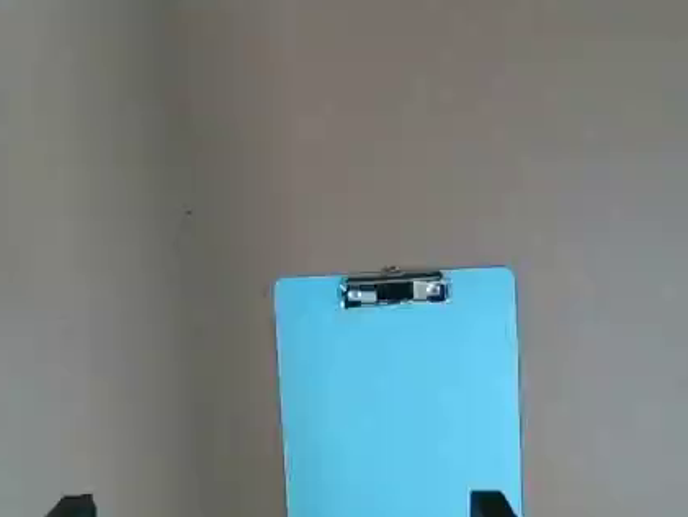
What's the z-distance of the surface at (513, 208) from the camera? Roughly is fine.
Its depth is about 0.59 meters.
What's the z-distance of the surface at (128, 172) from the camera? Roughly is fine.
Its depth is about 0.58 meters.
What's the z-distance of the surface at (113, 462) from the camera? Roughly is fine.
Its depth is about 0.59 meters.
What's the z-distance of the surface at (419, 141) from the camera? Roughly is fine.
Its depth is about 0.58 meters.
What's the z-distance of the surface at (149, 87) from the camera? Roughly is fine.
Its depth is about 0.58 meters.
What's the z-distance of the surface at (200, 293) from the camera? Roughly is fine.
Its depth is about 0.58 meters.
